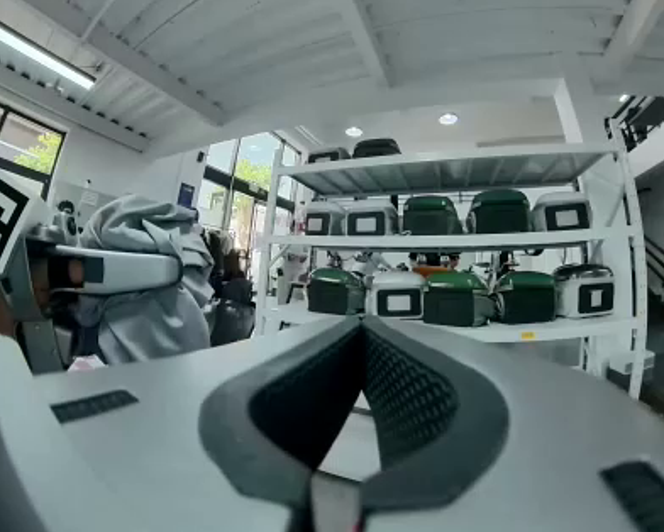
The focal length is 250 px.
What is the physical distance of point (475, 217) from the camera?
1.108 metres

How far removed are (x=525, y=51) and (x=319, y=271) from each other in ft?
7.215

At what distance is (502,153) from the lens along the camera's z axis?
3.115 ft

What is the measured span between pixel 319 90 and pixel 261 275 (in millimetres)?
1733

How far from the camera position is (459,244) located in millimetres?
1050

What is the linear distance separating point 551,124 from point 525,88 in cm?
256.6

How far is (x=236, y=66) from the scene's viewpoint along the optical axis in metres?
1.770

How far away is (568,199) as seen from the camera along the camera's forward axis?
37.27 inches

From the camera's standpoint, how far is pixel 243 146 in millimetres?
5281

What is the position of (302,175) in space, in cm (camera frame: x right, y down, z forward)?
(-19.7, -56.2, 154.3)

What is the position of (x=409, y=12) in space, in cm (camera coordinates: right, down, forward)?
(45.5, -157.9, 105.8)

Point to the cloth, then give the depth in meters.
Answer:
(154, 327), 0.211 meters

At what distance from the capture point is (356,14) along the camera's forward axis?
993 mm

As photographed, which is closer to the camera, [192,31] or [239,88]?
[192,31]

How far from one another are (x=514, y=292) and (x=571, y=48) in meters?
1.908

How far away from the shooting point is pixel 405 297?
4.362 feet

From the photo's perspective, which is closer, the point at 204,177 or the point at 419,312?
the point at 419,312

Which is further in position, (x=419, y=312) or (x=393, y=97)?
(x=393, y=97)
